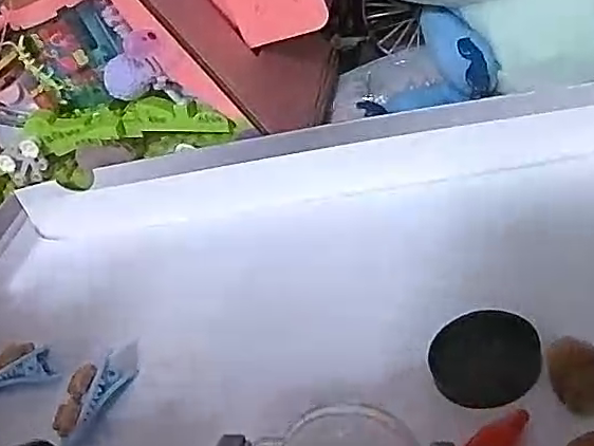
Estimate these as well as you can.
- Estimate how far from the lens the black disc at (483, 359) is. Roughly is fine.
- 9 inches
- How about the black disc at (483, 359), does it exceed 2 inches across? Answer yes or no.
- No
